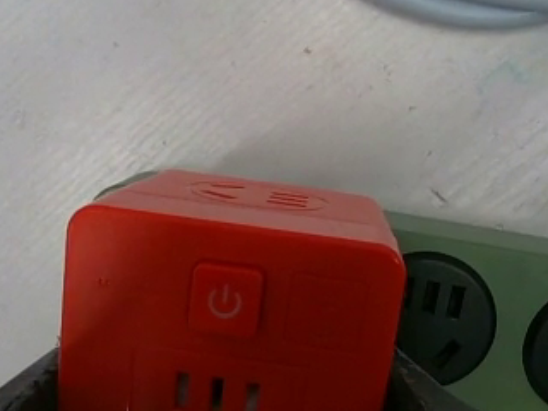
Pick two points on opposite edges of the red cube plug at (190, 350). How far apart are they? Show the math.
True span ~ 5.8 cm
Opposite edges: (61, 331), (388, 379)
Apparent span = sqrt((388 - 61)**2 + (379 - 331)**2) = 331 px
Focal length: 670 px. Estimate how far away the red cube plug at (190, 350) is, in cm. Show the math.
Distance = focal length * true span / apparent span = 670 * 5.8 / 331 = 11.7 cm
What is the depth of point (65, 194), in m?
0.21
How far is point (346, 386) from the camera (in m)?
0.12
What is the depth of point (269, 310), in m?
0.11
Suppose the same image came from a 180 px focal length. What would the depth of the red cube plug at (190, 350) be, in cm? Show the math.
Distance = focal length * true span / apparent span = 180 * 5.8 / 331 = 3.2 cm
